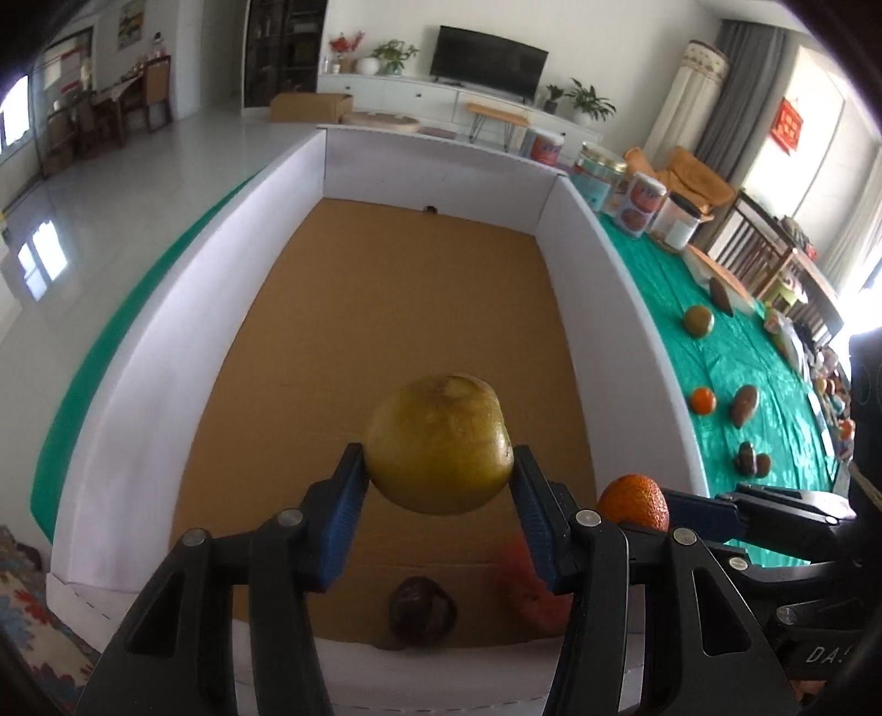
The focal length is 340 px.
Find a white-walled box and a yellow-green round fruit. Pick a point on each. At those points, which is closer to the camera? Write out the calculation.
White-walled box: at (601, 287), depth ≈ 25.1 cm
Yellow-green round fruit: at (439, 444), depth ≈ 9.2 cm
Compare the depths: 9.2 < 25.1
Closer to the camera: yellow-green round fruit
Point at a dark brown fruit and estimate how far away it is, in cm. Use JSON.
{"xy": [422, 612], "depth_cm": 13.7}
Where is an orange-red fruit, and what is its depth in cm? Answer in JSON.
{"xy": [532, 592], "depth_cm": 13.4}
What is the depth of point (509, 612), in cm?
16.1
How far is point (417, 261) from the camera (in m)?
0.33
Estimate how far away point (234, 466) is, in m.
0.18
